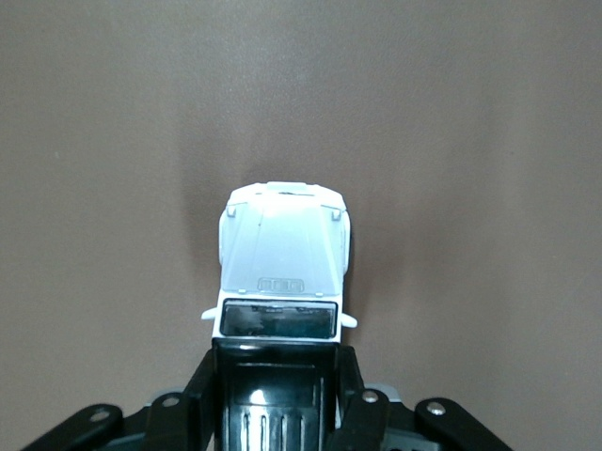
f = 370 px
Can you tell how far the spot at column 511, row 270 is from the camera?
16.5 centimeters

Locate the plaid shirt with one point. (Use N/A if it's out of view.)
N/A

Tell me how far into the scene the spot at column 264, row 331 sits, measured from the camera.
12.5 centimeters

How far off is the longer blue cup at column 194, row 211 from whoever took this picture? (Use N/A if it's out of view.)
N/A

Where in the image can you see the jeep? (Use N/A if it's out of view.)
column 282, row 254

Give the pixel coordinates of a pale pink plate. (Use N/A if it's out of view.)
N/A

